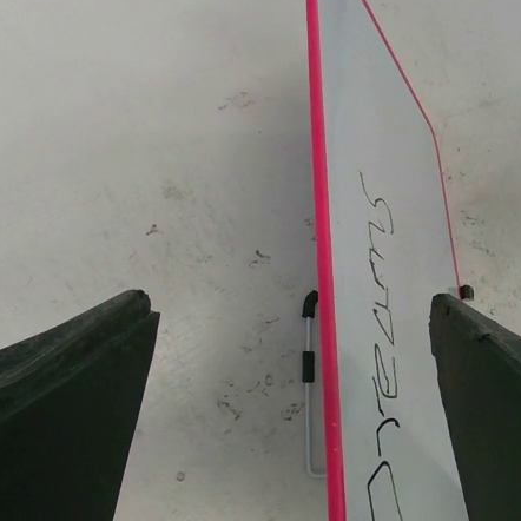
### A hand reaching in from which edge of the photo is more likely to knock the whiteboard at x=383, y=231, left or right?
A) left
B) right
B) right

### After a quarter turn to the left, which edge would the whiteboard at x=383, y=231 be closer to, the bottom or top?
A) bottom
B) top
B) top

